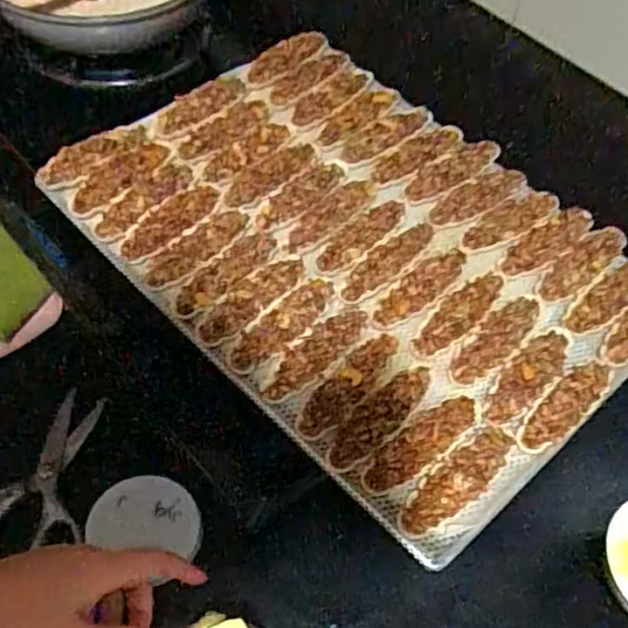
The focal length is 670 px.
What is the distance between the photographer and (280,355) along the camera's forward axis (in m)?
0.488

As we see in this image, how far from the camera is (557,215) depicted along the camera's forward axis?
1.915 feet

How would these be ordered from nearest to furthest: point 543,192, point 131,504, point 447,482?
point 447,482 → point 131,504 → point 543,192

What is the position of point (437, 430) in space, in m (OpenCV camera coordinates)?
(0.083, 0.079, 0.445)

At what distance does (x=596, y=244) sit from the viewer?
0.566 meters

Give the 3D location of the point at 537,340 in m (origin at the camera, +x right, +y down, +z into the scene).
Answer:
(0.169, 0.021, 0.505)

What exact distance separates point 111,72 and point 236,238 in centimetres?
32.0

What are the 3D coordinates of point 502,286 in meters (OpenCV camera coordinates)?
(0.150, -0.020, 0.538)

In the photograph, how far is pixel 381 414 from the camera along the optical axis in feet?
1.482

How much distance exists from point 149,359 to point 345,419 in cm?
25.5

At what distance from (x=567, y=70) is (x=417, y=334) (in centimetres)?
27.4

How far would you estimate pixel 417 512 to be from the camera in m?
0.418

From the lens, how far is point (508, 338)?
19.76 inches

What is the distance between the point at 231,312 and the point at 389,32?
1.201ft

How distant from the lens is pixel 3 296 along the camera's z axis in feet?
2.186

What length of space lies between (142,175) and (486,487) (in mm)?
375

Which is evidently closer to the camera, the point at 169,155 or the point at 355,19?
the point at 169,155

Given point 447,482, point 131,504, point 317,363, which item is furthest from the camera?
point 131,504

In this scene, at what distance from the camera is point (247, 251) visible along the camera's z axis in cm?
54.3

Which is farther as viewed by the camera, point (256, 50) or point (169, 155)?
point (256, 50)

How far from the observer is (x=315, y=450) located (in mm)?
451

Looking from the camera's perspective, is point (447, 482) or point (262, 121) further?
point (262, 121)

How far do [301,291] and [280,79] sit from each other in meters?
0.257
